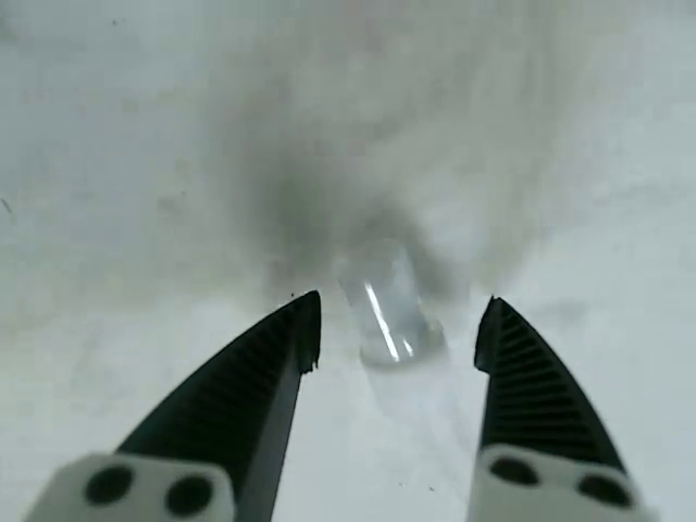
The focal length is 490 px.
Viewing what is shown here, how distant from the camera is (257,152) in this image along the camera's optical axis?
0.443 ft

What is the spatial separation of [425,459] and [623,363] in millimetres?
80

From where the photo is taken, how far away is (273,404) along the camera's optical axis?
0.340 feet

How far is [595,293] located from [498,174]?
54 millimetres

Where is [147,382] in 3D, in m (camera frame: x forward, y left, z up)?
(0.165, 0.070, -0.040)

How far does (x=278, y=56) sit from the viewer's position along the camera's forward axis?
0.125 metres

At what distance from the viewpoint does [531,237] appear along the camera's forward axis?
0.501ft

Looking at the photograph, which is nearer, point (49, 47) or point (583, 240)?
point (49, 47)

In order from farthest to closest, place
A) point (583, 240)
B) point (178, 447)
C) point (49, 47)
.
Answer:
point (583, 240), point (49, 47), point (178, 447)

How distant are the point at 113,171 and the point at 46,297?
0.155 ft

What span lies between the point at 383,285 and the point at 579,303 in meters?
0.067

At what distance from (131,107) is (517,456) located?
0.121 m

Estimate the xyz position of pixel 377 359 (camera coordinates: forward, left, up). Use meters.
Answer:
(0.157, -0.007, -0.031)

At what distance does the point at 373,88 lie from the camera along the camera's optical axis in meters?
0.130

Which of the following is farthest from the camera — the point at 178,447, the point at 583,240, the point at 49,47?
the point at 583,240

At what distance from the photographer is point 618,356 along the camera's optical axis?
173mm

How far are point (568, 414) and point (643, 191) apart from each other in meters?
0.088

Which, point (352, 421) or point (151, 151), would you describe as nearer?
point (151, 151)

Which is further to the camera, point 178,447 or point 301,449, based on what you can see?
point 301,449

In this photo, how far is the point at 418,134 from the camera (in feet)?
0.447

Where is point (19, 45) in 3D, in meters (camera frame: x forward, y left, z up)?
(0.117, 0.082, 0.052)

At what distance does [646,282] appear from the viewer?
0.526ft

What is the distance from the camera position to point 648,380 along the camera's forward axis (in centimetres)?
18.0
